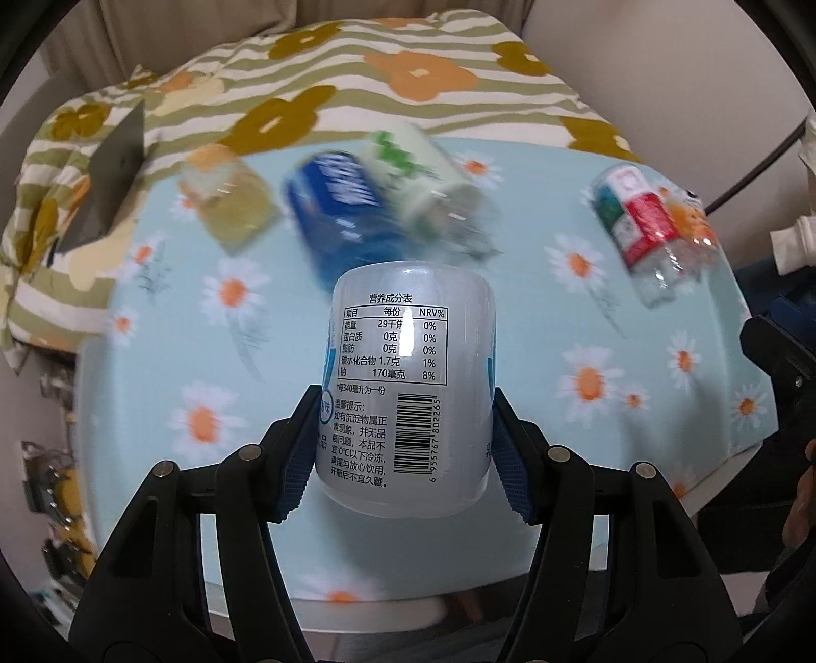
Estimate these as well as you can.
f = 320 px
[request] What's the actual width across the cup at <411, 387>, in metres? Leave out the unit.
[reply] 0.052
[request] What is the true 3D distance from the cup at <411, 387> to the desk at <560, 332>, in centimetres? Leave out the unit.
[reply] 18.3
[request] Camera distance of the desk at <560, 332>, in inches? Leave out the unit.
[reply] 8.7
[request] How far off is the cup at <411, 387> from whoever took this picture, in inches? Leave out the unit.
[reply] 3.2
